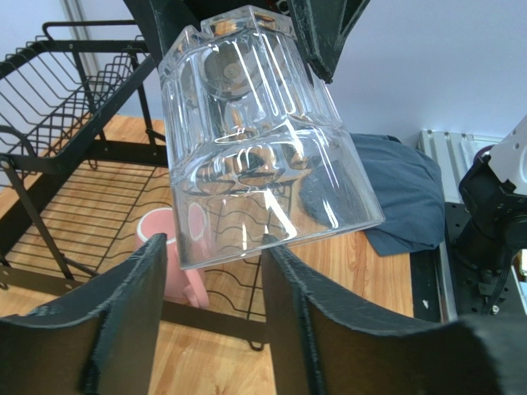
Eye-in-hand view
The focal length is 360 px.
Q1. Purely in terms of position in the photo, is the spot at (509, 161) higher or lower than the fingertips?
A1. In the photo, the spot at (509, 161) appears higher than the fingertips.

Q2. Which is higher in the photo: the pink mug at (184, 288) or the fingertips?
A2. The fingertips are higher in the photo.

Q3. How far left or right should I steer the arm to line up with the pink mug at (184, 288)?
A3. 3.5 cm to the left.

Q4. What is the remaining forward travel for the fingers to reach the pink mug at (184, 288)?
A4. 10.2 cm ahead.

